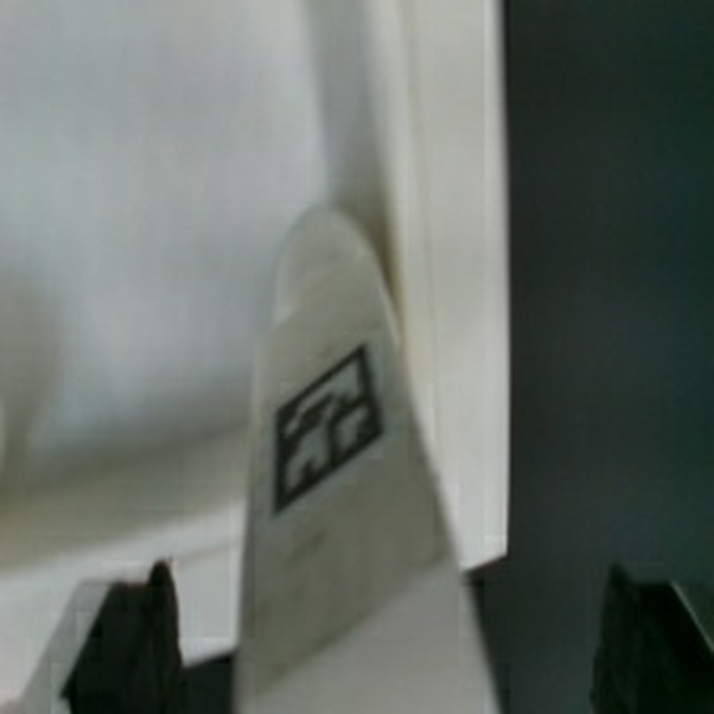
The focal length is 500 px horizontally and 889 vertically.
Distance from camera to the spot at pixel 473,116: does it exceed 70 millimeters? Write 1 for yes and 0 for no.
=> 1
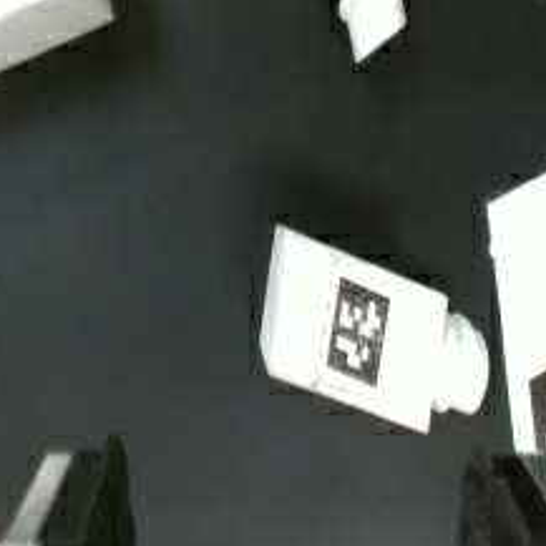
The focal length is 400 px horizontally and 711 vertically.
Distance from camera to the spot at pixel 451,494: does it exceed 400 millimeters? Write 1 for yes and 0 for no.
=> 0
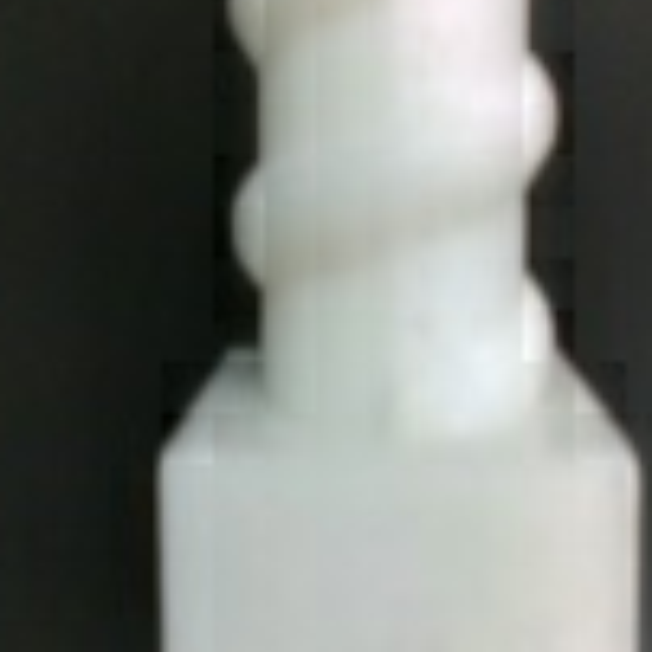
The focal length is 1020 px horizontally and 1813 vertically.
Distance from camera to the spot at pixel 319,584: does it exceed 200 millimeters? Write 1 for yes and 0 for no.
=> 0
